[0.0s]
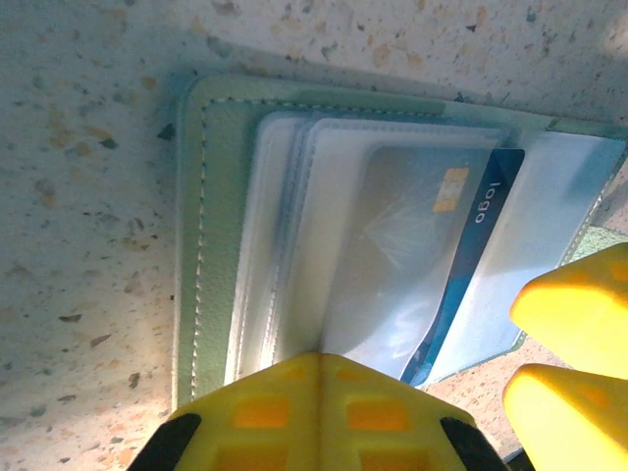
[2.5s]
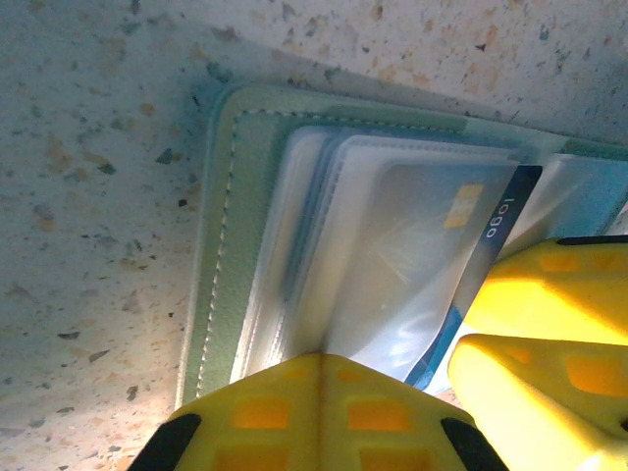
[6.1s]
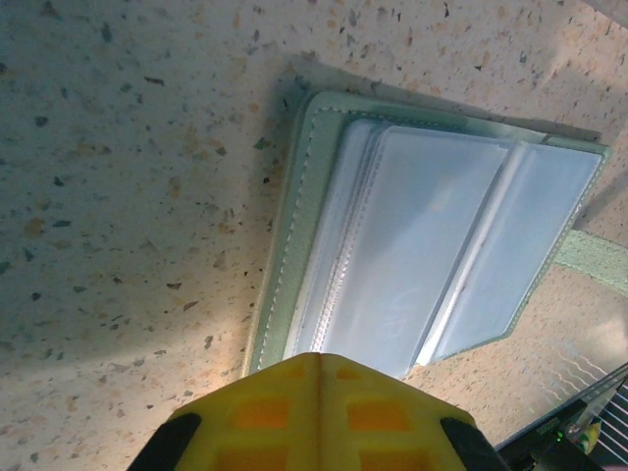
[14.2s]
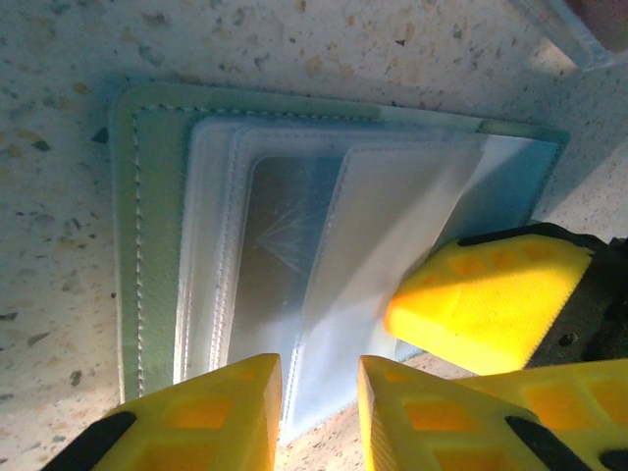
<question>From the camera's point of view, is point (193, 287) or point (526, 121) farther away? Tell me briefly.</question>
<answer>My answer is point (526, 121).</answer>
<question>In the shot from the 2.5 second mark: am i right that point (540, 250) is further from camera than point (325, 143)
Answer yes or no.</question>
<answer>yes</answer>
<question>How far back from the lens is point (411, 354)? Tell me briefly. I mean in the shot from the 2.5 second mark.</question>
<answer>11.5 cm.</answer>
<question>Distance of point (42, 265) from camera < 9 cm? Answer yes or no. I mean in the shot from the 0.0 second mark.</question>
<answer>yes</answer>
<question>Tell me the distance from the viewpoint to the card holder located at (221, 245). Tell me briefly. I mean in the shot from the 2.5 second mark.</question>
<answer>It's about 7.1 cm away.</answer>
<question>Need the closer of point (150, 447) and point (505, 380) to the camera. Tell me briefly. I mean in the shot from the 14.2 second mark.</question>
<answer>That would be point (150, 447).</answer>
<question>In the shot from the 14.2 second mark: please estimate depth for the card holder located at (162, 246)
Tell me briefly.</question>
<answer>It's 7.5 cm away.</answer>
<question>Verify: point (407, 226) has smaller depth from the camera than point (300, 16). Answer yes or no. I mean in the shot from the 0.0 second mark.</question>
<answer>no</answer>
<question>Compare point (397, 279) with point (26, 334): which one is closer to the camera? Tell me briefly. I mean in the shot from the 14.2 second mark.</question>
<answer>It's point (26, 334).</answer>
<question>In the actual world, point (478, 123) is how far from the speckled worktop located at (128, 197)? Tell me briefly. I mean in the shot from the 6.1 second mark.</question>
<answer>Around 9.9 cm, point to point.</answer>
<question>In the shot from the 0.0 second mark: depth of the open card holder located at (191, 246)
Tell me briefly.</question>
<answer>6.9 cm or so.</answer>
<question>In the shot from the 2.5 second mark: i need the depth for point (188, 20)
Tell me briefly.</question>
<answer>5.3 cm.</answer>
